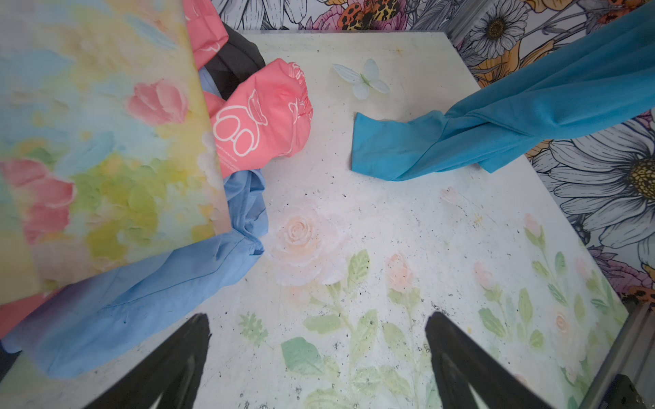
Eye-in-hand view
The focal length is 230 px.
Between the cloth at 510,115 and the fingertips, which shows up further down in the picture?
the fingertips
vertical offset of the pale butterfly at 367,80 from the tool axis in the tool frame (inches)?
up by 3.1 inches
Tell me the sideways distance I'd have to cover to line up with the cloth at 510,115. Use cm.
right by 24.9 centimetres
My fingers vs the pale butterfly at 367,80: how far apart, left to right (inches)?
right by 3.8 inches
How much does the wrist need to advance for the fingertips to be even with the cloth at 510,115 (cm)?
24.4 centimetres
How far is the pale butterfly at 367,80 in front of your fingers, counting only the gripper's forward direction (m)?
0.427 metres
